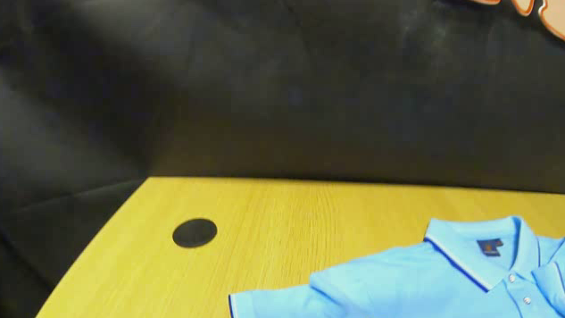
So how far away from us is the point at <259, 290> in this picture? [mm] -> 209 mm.
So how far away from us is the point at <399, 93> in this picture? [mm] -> 312 mm.
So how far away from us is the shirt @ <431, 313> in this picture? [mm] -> 165 mm.
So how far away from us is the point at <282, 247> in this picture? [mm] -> 259 mm.
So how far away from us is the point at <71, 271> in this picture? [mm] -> 220 mm.
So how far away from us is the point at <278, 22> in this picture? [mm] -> 276 mm.
